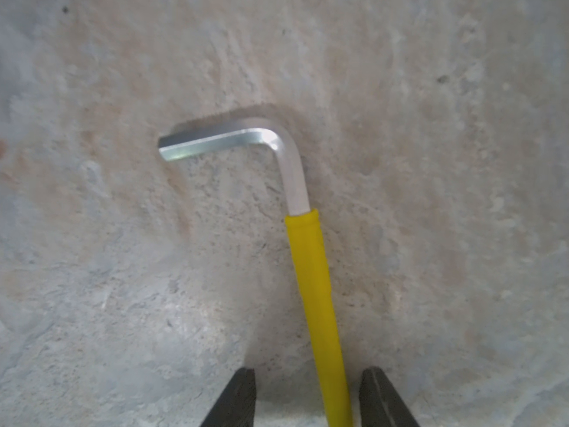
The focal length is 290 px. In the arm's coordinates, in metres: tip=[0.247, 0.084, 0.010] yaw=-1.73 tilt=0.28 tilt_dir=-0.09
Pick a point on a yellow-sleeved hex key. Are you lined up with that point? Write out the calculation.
Yellow-sleeved hex key: pixel (311, 271)
Where the gripper would land: (311, 370)
Offset right in the picture ≈ 0.000 m
Offset up in the picture ≈ 0.036 m
Picture right, in the arm's axes = (cos(yaw), sin(yaw)) = (cos(-1.73), sin(-1.73)) = (-0.159, -0.987)
Picture up, in the arm's axes = (-sin(yaw), cos(yaw)) = (0.987, -0.159)
Move = offset right × picture right + offset up × picture up = 0.000 × (-0.159, -0.987) + 0.036 × (0.987, -0.159) = (0.036, -0.006) m
New position = tip + move = (0.247, 0.084) + (0.036, -0.006) = (0.283, 0.078) m
Distance to move = √(0.036² + (-0.006)²) = 0.036 m
Lined up (within 0.02 m)? 0.036 ≥ 0.02, so no
